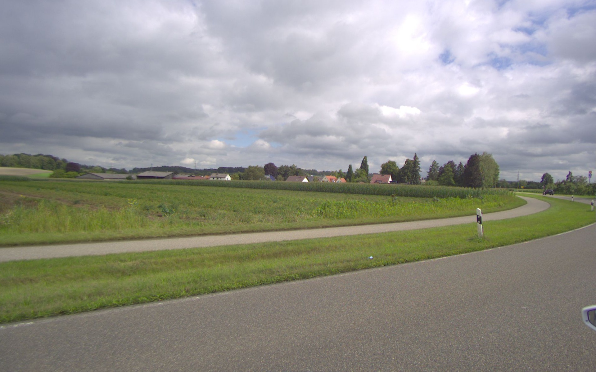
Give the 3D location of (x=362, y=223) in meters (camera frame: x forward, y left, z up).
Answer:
(14.25, -2.90, -1.57)

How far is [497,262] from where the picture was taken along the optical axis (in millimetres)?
6778

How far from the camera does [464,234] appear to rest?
1042 centimetres

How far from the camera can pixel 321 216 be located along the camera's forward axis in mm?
15547

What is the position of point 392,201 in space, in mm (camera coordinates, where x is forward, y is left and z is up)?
(22328, -6771, -947)

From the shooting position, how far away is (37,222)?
9745mm

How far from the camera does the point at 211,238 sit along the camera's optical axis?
9275 millimetres

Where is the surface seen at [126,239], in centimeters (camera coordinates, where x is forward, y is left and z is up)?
(894, 509, -144)

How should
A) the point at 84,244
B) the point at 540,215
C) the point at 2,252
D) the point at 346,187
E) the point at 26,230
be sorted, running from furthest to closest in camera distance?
the point at 346,187 > the point at 540,215 > the point at 26,230 > the point at 84,244 > the point at 2,252

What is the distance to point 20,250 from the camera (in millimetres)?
7321

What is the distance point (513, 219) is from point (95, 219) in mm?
19345

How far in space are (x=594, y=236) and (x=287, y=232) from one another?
10832 mm

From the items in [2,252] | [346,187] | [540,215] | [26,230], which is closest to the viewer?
[2,252]

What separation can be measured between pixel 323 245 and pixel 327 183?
6462cm

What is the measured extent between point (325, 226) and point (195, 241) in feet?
18.5

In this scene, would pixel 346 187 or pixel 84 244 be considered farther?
pixel 346 187

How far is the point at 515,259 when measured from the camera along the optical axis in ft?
22.3

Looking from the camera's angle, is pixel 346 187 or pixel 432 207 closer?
pixel 432 207

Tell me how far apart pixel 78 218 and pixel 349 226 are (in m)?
10.0

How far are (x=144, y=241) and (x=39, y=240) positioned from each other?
2.88 m

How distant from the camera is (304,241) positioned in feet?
29.8

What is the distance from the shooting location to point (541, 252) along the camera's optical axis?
778 centimetres

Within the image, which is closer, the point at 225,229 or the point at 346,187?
the point at 225,229
